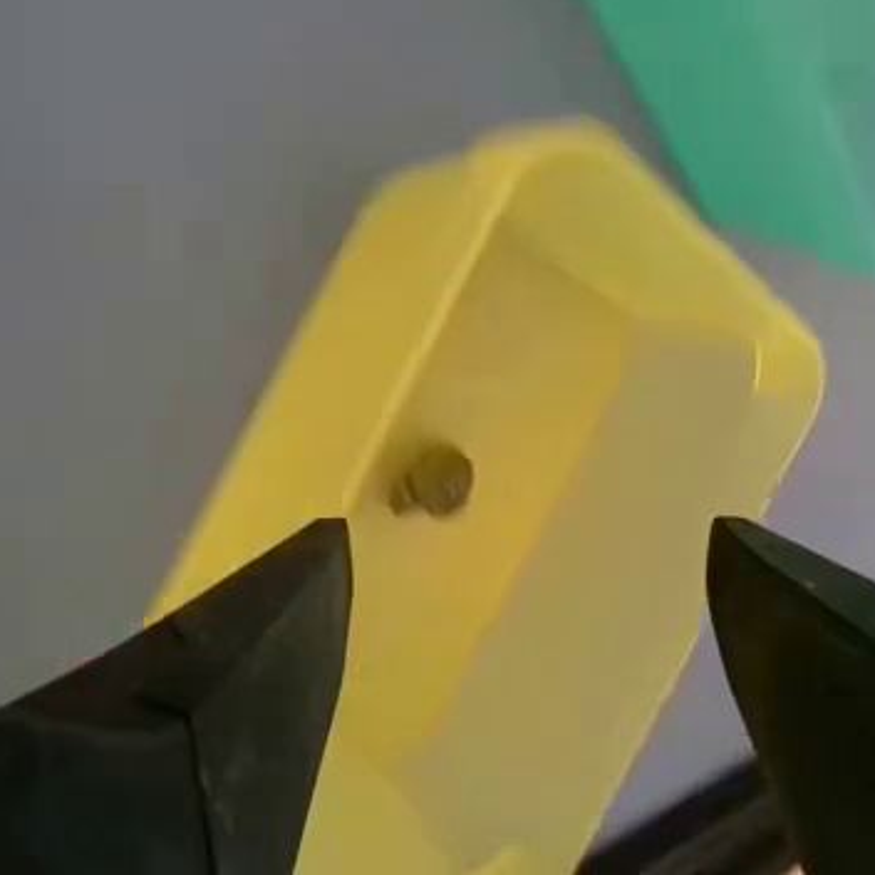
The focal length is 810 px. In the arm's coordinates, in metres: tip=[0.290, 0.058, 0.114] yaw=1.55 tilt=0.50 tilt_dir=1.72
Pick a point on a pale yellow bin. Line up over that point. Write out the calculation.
Pale yellow bin: pixel (546, 330)
Going straight down, the gripper lands at: (363, 445)
Error right in the picture ≈ 0.084 m
Error up in the picture ≈ 0.009 m
Picture right, in the arm's axes = (cos(yaw), sin(yaw)) = (cos(1.55), sin(1.55)) = (0.021, 1.000)
Picture up, in the arm's axes = (-sin(yaw), cos(yaw)) = (-1.000, 0.021)
Move = error right × picture right + error up × picture up = 0.084 × (0.021, 1.000) + 0.009 × (-1.000, 0.021) = (-0.007, 0.084) m
Target = tip + move = (0.290, 0.058) + (-0.007, 0.084) = (0.283, 0.142) m
Length of the move = √((-0.007)² + 0.084²) = 0.084 m
Lined up already (within 0.02 m)? 0.084 ≥ 0.02, so no
